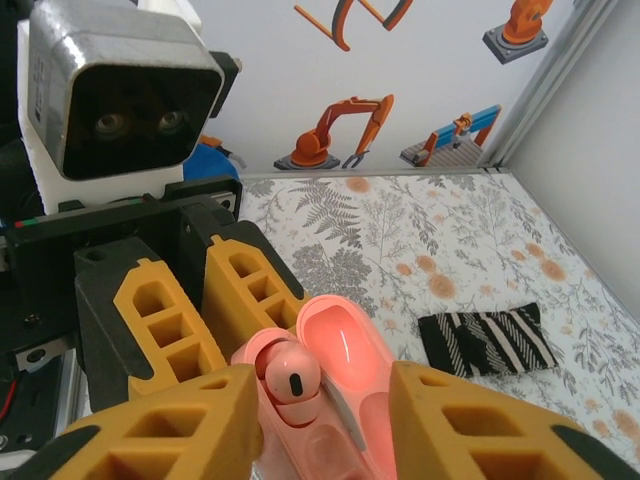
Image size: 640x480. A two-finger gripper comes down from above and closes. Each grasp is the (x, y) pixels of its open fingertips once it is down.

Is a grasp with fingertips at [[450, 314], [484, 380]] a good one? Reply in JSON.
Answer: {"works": false, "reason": "slips"}

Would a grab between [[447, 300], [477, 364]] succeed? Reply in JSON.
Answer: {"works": false, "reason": "finger_hits_object"}

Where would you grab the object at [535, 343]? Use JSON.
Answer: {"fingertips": [[479, 315], [512, 382]]}

